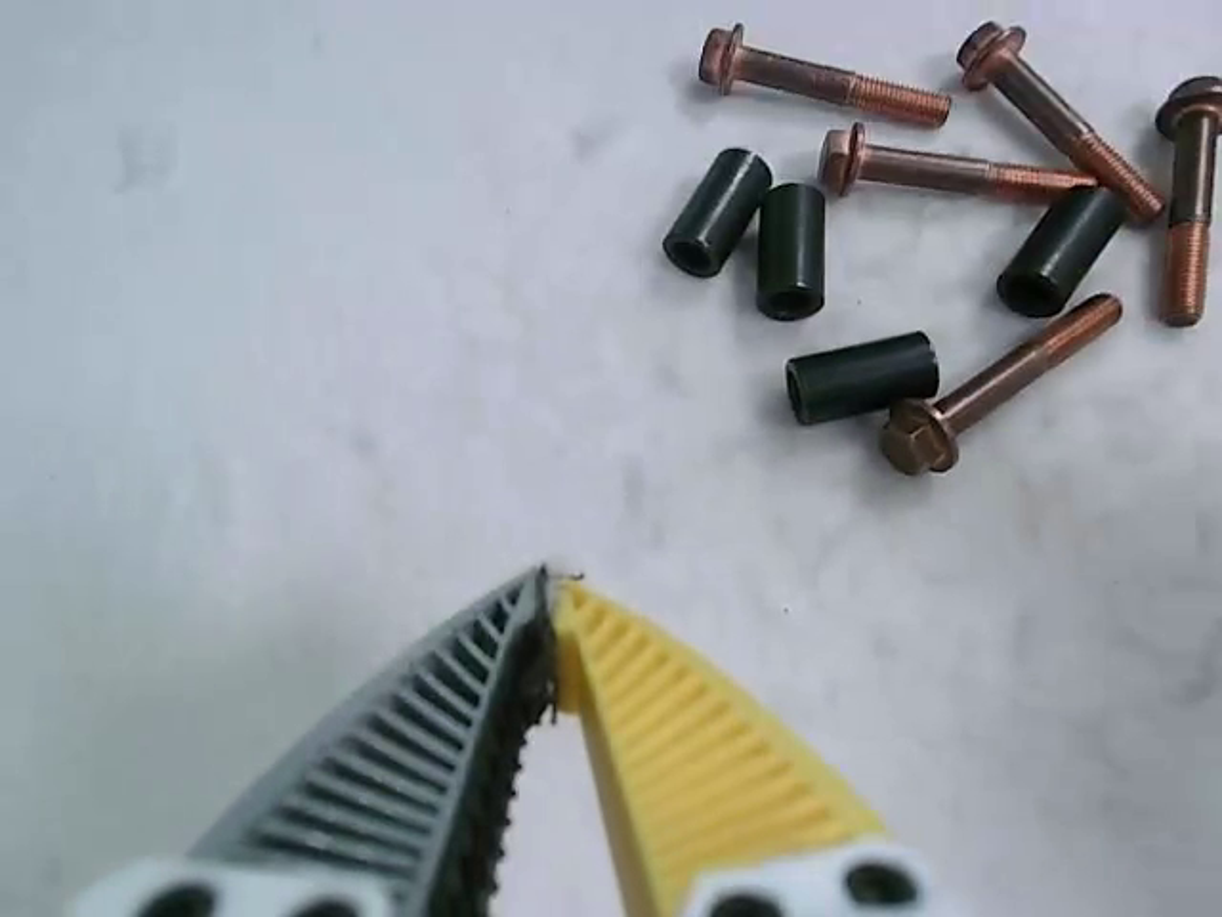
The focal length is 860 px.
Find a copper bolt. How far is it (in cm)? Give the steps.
Location: (850, 161)
Edges: (822, 157), (1055, 168)
Size in pixels = sqrt((1055 - 822)**2 + (168 - 157)**2) = 233 px
True size ~ 6.2 cm
Depth = focal length * true size / size in pixels = 860 * 6.2 / 233 = 22.9 cm
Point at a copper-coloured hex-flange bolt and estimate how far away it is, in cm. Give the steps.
Location: (728, 62)
Edges: (702, 48), (928, 125)
Size in pixels = sqrt((928 - 702)**2 + (125 - 48)**2) = 239 px
True size ~ 6.5 cm
Depth = focal length * true size / size in pixels = 860 * 6.5 / 239 = 23.4 cm
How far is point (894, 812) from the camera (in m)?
0.177
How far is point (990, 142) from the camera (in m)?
0.233
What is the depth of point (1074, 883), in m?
0.170
